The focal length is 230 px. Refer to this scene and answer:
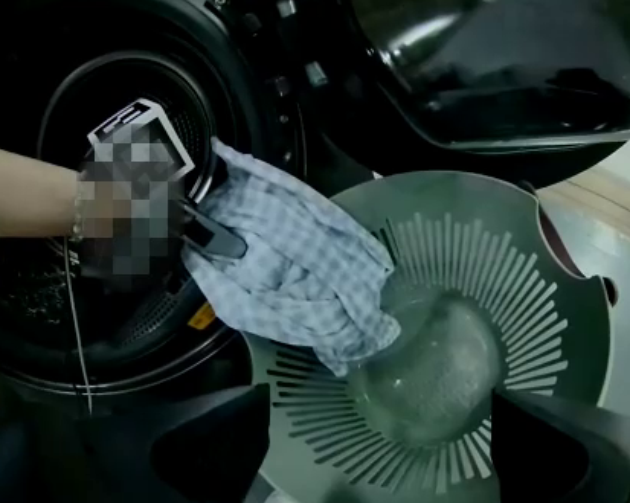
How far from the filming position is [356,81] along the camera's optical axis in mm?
171

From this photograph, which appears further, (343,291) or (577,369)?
(343,291)

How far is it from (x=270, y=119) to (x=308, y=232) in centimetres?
13.5

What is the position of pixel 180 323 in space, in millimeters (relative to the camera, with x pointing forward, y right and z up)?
(293, -182, -90)

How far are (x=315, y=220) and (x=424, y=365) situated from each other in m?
0.330

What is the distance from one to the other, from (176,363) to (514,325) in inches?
19.14

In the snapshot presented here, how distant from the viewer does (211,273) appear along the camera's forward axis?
0.868 feet

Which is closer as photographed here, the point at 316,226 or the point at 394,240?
the point at 316,226

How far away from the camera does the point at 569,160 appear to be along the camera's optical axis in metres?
0.180

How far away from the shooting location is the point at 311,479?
146 mm

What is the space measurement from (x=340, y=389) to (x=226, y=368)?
191mm

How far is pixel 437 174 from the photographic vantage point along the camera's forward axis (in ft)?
0.743

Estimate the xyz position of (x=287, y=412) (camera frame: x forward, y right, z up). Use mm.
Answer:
(235, -41, -183)

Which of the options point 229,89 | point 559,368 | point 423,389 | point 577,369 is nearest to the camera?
point 577,369

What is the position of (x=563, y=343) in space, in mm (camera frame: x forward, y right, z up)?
(117, 217, -79)

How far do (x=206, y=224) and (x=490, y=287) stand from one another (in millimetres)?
386

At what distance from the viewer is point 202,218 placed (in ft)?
0.821

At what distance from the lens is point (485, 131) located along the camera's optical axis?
0.498 ft

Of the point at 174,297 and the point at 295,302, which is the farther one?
the point at 174,297

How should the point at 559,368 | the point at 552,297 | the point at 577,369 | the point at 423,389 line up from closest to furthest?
the point at 577,369, the point at 559,368, the point at 552,297, the point at 423,389

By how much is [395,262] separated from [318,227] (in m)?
0.166

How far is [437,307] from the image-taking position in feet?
1.315

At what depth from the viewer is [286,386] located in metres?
0.266
